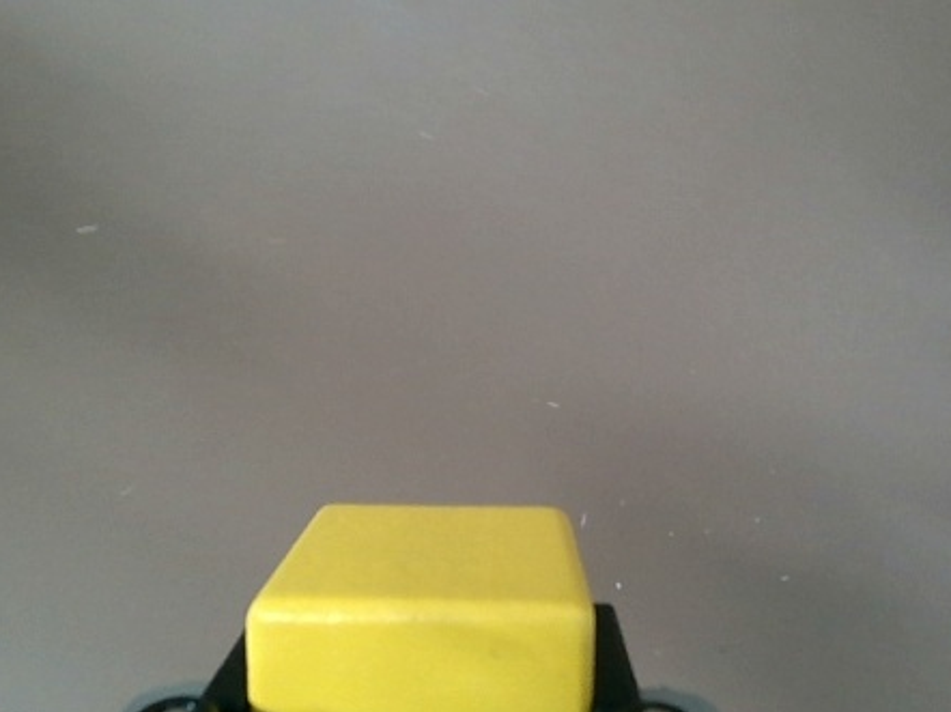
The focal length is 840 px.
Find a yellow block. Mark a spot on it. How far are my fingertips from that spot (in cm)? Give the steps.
Where the fingertips would meet: at (443, 648), depth ~ 16.4 cm
Yellow block: at (418, 633), depth ~ 12.1 cm
Ahead = object depth - fingertip depth = 12.1 - 16.4 = -4.3 cm
Right of the fingertips ~ -0.1 cm
Down from the fingertips ~ -1.8 cm
Total distance = sqrt(ahead**2 + right**2 + down**2) = sqrt((-4.3)**2 + (-0.1)**2 + (-1.8)**2) = 4.7 cm
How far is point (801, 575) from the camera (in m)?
0.428
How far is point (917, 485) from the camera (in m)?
0.412
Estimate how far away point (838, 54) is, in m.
0.380
